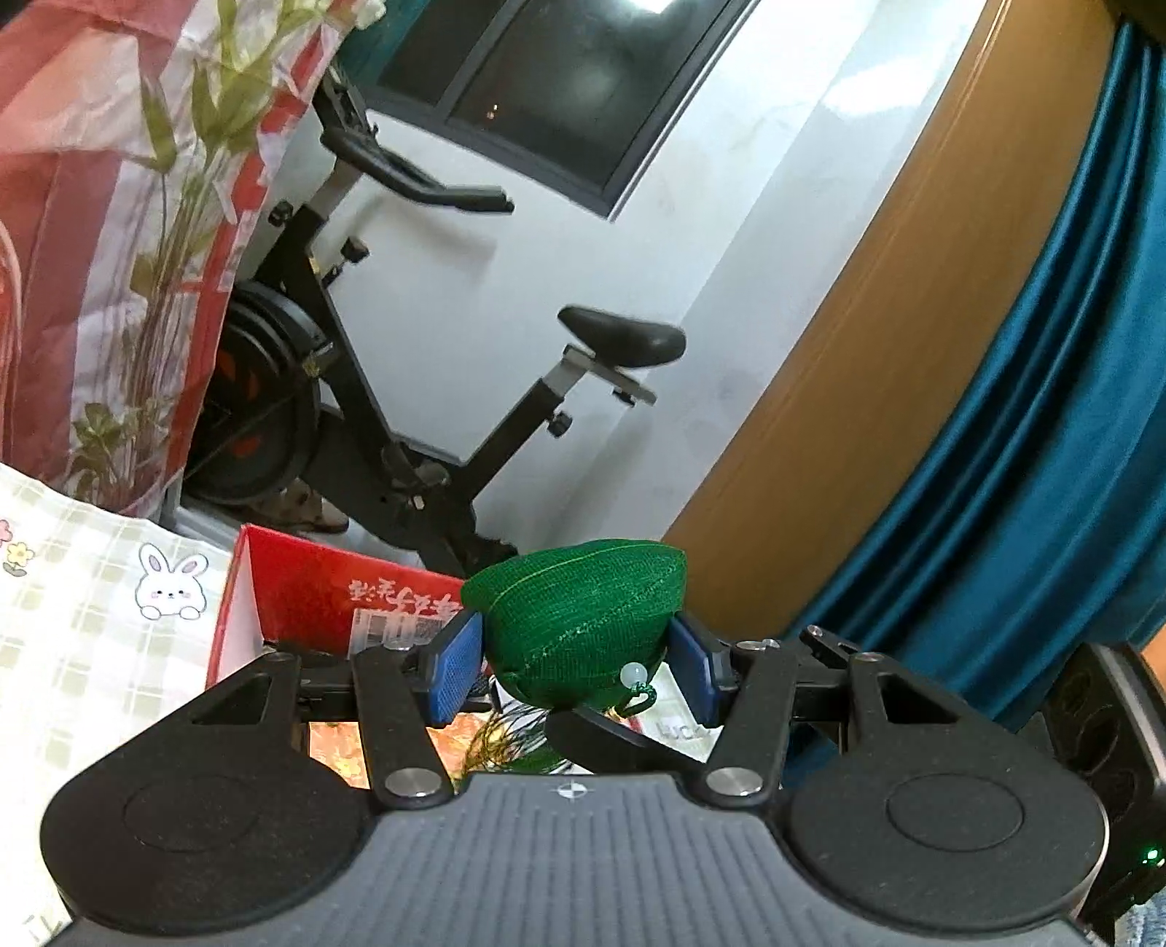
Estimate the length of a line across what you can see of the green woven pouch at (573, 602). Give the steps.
Physical size ≈ 4.4 cm
Edge pixels: (573, 545), (573, 707)
Size in pixels = 707 − 545 = 162 px
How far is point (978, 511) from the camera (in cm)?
71.1
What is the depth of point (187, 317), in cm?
66.8
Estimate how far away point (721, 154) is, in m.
1.103
